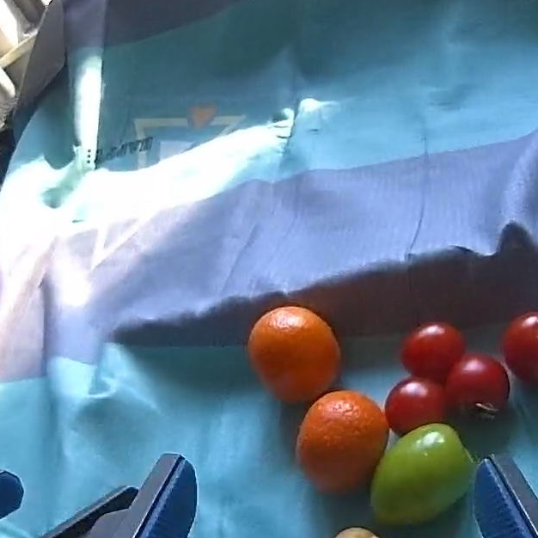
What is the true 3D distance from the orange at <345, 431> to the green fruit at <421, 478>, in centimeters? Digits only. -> 3.5
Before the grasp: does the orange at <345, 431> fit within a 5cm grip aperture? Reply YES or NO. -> YES
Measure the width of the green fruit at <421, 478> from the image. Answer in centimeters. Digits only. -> 4.1
